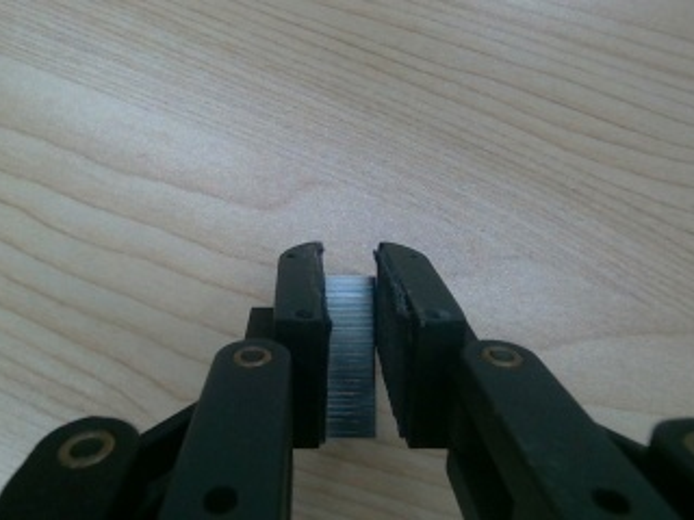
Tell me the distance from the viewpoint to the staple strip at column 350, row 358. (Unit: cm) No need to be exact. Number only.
10
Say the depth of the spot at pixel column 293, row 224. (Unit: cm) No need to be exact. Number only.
13
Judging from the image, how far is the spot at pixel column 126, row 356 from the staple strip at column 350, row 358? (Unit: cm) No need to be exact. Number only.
6
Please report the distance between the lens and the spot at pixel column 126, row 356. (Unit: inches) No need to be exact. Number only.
5
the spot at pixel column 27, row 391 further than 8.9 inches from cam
No
